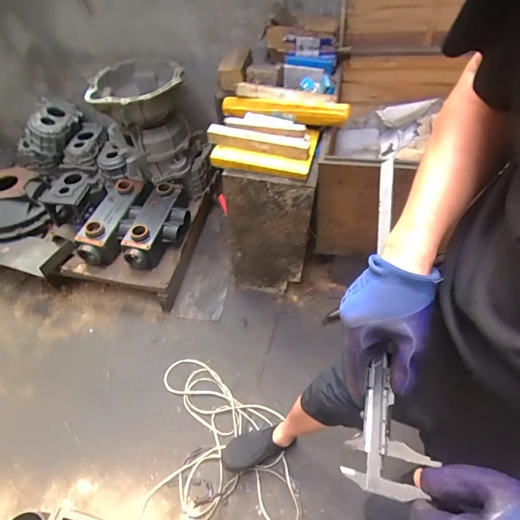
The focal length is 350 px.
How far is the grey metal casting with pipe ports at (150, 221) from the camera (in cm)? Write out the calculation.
Edges: (184, 194), (123, 258)
Physical size ≈ 34.8 cm
Size in the image = √((184 - 123)² + (258 - 194)²) = 88 px
Distance from the camera = focal length × physical size / size in the image = 350 × 34.8 / 88 = 138.4 cm
